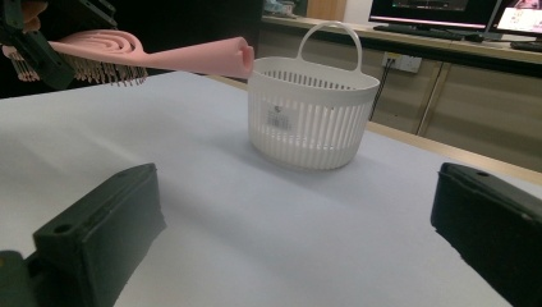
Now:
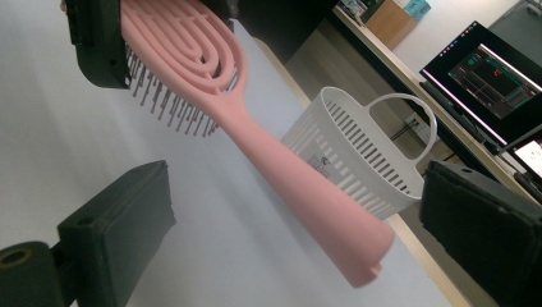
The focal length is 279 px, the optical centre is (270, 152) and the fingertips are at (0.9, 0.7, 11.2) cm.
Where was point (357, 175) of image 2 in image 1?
[306, 101]
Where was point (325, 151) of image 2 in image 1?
[273, 101]
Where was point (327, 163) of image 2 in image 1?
[280, 108]
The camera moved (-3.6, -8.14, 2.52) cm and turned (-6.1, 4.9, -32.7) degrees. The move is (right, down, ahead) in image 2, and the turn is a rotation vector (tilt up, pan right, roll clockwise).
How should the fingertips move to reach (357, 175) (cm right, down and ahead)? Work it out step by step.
Match in image 1: (306, 101)
Lens distortion: small
Without the rotation = (306, 101) rotated by (6.1, -4.9, 32.7) degrees = (314, 93)
Parallax in y = 93 - 175 = -82 px
Pixels from centre = 93 - 152 = -59 px
Depth = (focal length * move down - pixels from centre * move ahead) / parallax = (279 * (-8.14) - (-59) * 2.52) / (-82) = (-2271.06 - (-148.68)) / (-82) = -2122.38 / (-82) = 25.9 cm
Right of the camera = (x - centre x) * depth / focal length = (357 - 270) * 25.9 / 279 = 8.1 cm
Down from the camera = (y - centre y) * depth / focal length = (175 - 152) * 25.9 / 279 = 2.1 cm
From the fingertips = (right, down, depth) - fingertips = (8.1, 2.1, 25.9) - (0.9, 0.7, 11.2) = (7.2, 1.4, 14.7) cm
Between the fingers? no
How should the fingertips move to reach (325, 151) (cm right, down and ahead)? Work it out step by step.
Match in image 1: (273, 101)
Lens distortion: small
Without the rotation = (273, 101) rotated by (6.1, -4.9, 32.7) degrees = (286, 75)
Parallax in y = 75 - 151 = -76 px
Pixels from centre = 75 - 152 = -77 px
Depth = (focal length * move down - pixels from centre * move ahead) / parallax = (279 * (-8.14) - (-77) * 2.52) / (-76) = (-2271.06 - (-194.04)) / (-76) = -2077.02 / (-76) = 27.3 cm
Right of the camera = (x - centre x) * depth / focal length = (325 - 270) * 27.3 / 279 = 5.4 cm
Down from the camera = (y - centre y) * depth / focal length = (151 - 152) * 27.3 / 279 = -0.1 cm
From the fingertips = (right, down, depth) - fingertips = (5.4, -0.1, 27.3) - (0.9, 0.7, 11.2) = (4.5, -0.8, 16.1) cm
Between the fingers? no
